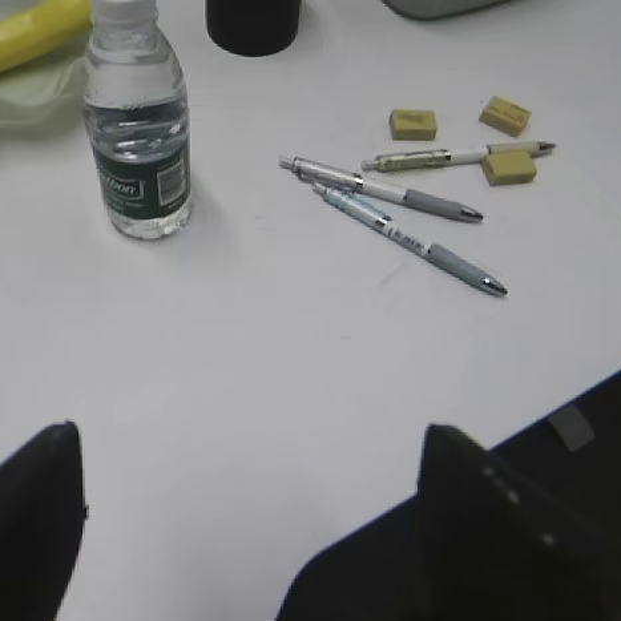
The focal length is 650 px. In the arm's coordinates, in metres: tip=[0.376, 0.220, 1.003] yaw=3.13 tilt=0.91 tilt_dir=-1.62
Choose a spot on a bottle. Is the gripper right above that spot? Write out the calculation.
Bottle: pixel (134, 109)
Spot straight below the gripper: (214, 608)
Error right in the picture ≈ -0.050 m
Error up in the picture ≈ 0.225 m
Picture right, in the arm's axes = (cos(yaw), sin(yaw)) = (cos(3.13), sin(3.13)) = (-1.000, 0.012)
Picture up, in the arm's axes = (-sin(yaw), cos(yaw)) = (-0.012, -1.000)
Move = error right · picture right + error up · picture up = -0.050 · (-1.000, 0.012) + 0.225 · (-0.012, -1.000) = (0.047, -0.226) m
Target = tip + move = (0.376, 0.220) + (0.047, -0.226) = (0.423, -0.006) m
Length of the move = √(0.047² + (-0.226)²) = 0.231 m
Lined up (within 0.02 m)? 0.231 ≥ 0.02, so no
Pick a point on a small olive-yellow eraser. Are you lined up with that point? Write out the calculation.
Small olive-yellow eraser: pixel (513, 166)
Spot straight below the gripper: (214, 608)
Error right in the picture ≈ 0.211 m
Error up in the picture ≈ 0.293 m
Picture right, in the arm's axes = (cos(yaw), sin(yaw)) = (cos(3.13), sin(3.13)) = (-1.000, 0.012)
Picture up, in the arm's axes = (-sin(yaw), cos(yaw)) = (-0.012, -1.000)
Move = error right · picture right + error up · picture up = 0.211 · (-1.000, 0.012) + 0.293 · (-0.012, -1.000) = (-0.215, -0.290) m
Target = tip + move = (0.376, 0.220) + (-0.215, -0.290) = (0.161, -0.070) m
Length of the move = √((-0.215)² + (-0.290)²) = 0.361 m
Lined up (within 0.02 m)? 0.361 ≥ 0.02, so no
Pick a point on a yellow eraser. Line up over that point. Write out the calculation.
Yellow eraser: pixel (410, 125)
Spot straight below the gripper: (214, 608)
Error right in the picture ≈ 0.140 m
Error up in the picture ≈ 0.332 m
Picture right, in the arm's axes = (cos(yaw), sin(yaw)) = (cos(3.13), sin(3.13)) = (-1.000, 0.012)
Picture up, in the arm's axes = (-sin(yaw), cos(yaw)) = (-0.012, -1.000)
Move = error right · picture right + error up · picture up = 0.140 · (-1.000, 0.012) + 0.332 · (-0.012, -1.000) = (-0.144, -0.330) m
Target = tip + move = (0.376, 0.220) + (-0.144, -0.330) = (0.232, -0.110) m
Length of the move = √((-0.144)² + (-0.330)²) = 0.360 m
Lined up already (within 0.02 m)? 0.360 ≥ 0.02, so no
